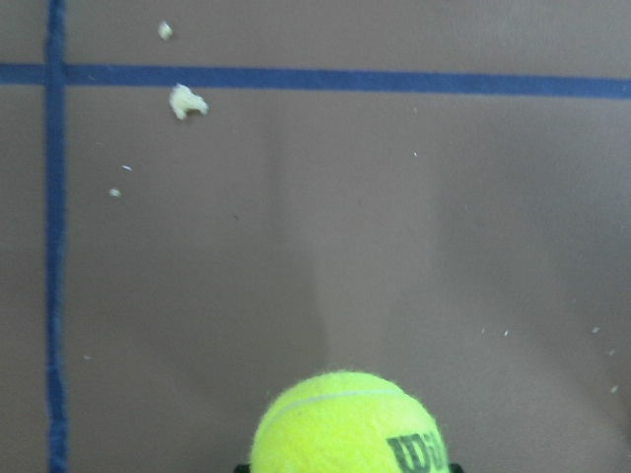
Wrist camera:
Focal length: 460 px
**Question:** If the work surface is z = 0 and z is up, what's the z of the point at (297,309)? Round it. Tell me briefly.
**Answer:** It's 0 cm up.

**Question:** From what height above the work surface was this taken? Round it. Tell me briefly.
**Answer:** It's 22 cm up.

